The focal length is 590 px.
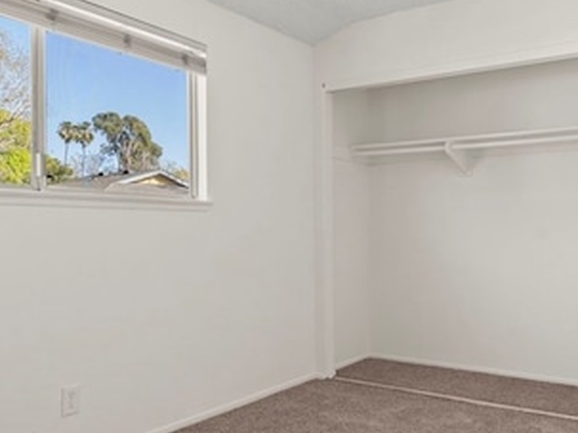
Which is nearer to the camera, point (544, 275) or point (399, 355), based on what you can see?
point (544, 275)

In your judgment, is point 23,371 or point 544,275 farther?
point 544,275

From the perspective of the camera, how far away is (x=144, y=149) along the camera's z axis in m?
3.24

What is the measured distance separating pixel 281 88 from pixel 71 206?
1764mm

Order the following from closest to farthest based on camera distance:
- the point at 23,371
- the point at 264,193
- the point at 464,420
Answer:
the point at 23,371, the point at 464,420, the point at 264,193

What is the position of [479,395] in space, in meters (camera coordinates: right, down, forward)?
(1.22, 1.14, 3.67)

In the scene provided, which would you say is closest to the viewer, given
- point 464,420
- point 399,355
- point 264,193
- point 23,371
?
point 23,371

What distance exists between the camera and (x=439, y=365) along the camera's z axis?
14.6 feet

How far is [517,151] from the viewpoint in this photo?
4105 millimetres

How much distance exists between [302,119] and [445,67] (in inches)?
42.1

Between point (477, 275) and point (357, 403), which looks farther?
point (477, 275)

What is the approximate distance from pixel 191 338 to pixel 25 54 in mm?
1652

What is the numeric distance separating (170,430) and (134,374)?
398 millimetres

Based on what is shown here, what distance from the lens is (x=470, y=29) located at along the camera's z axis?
140 inches

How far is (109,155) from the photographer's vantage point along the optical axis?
3.06 m

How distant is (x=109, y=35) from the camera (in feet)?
9.96

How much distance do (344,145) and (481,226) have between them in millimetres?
1191

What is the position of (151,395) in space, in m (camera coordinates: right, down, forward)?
(-0.70, 0.93, 3.13)

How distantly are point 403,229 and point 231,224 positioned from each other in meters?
1.62

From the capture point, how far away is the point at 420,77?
3.81 meters

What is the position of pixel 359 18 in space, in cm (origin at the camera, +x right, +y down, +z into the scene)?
(48, -133, 397)

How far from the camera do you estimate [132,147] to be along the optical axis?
3.18m

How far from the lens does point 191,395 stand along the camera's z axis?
3.34 m
